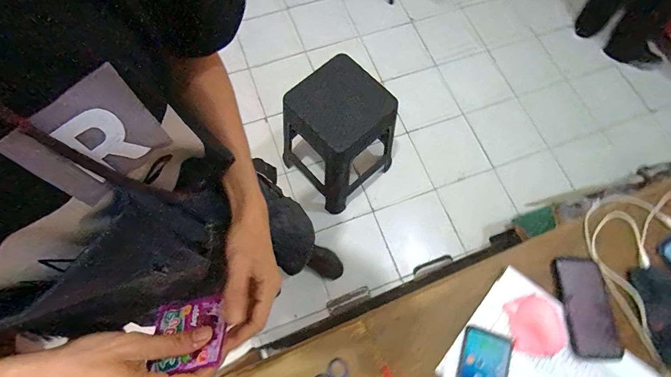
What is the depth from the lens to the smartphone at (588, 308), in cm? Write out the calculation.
Edge pixels: (570, 256), (600, 359)
True size across the line of sight ≈ 18.7 cm
Size in the image = √((600 − 570)² + (359 − 256)²) = 107 px
Focal length ≈ 340 px
Depth = focal length × true size / size in the image = 340 × 18.7 / 107 = 59.4 cm
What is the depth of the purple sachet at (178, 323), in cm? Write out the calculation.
Edge pixels: (154, 333), (226, 333)
True size across the line of sight ≈ 7.1 cm
Size in the image = 226 − 154 = 72 px
Depth = focal length × true size / size in the image = 340 × 7.1 / 72 = 33.5 cm
